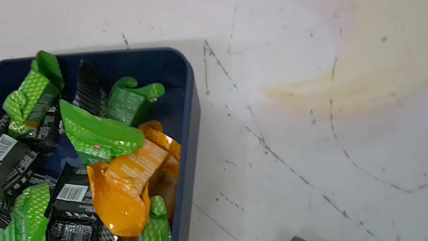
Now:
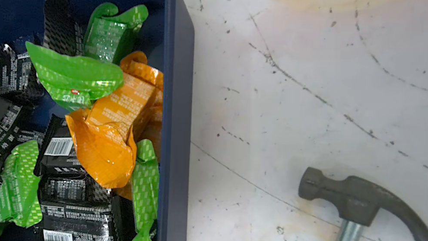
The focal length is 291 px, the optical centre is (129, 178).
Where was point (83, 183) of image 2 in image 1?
[90, 229]
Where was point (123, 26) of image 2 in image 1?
[142, 98]
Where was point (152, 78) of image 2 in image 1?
[166, 144]
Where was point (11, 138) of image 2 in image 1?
[23, 180]
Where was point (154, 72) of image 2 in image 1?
[168, 139]
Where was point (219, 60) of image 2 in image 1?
[220, 136]
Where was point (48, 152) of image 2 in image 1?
[61, 196]
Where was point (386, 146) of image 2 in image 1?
[357, 226]
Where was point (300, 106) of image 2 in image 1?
[287, 183]
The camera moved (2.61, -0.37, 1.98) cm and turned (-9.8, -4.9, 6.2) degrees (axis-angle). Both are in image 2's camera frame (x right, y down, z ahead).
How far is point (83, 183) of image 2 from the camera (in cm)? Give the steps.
Match in image 1: (90, 229)
Lens distortion: small
Corrected for the turn = (90, 229) rotated by (9.8, 4.9, -6.2) degrees = (118, 181)
Shift in x = 118 - 83 = 35 px
Pixels from centre = 118 - 129 = -11 px
Depth = (focal length * move right - pixels from centre * move ahead) / shift = (291 * 2.61 - (-11) * 1.98) / 35 = (759.51 - (-21.78)) / 35 = 781.29 / 35 = 22.3 cm
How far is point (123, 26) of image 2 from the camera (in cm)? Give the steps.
Match in image 1: (142, 98)
Lens distortion: small, but non-square pixels can throw off triangulation
Depth ≈ 20.9 cm
